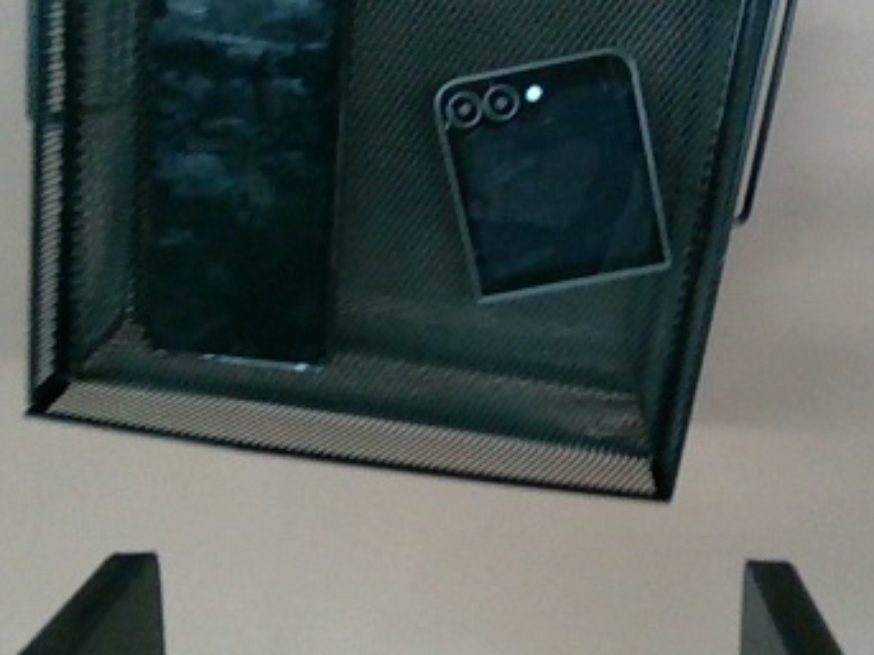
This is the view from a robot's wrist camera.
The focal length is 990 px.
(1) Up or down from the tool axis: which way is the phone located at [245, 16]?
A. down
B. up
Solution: B
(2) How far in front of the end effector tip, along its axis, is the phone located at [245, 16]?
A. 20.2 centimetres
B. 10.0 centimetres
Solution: A
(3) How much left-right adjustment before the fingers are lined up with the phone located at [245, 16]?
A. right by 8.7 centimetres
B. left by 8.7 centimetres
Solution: B
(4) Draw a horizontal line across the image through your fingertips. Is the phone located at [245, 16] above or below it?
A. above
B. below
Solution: A
